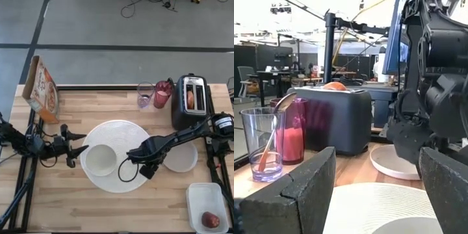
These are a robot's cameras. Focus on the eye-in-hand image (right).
Along the gripper's pointing direction, how far is the fingertip plane from the orange-handled spoon at [264, 157], in mm? -> 288
As viewed from the wrist camera, by how much is the orange-handled spoon at [264, 157] above or below the gripper's line, in mm? Count down as positive. -> 171
What's the lateral misalignment of the orange-handled spoon at [264, 157] relative to the jaws, in mm? Count right as positive. -> -209
